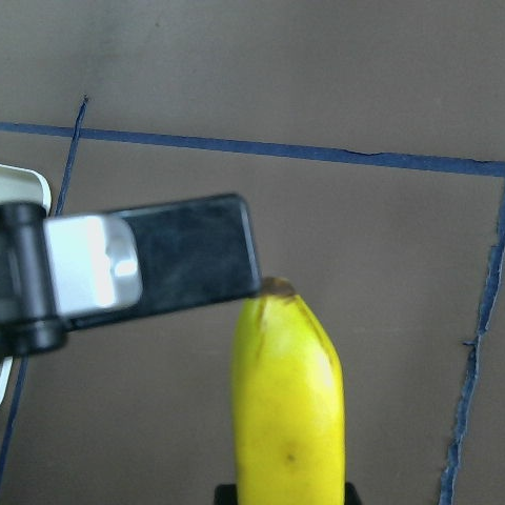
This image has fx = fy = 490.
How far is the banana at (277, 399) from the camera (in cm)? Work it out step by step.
Actual size ~ 2.7 cm
Endpoints: (231, 399), (344, 399)
Size in pixels = 344 - 231 = 113 px
Depth = focal length * actual size / size in pixels = 490 * 2.7 / 113 = 11.7 cm
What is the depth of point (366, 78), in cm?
35.5
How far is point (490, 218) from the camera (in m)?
0.305
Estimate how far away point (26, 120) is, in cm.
54.0
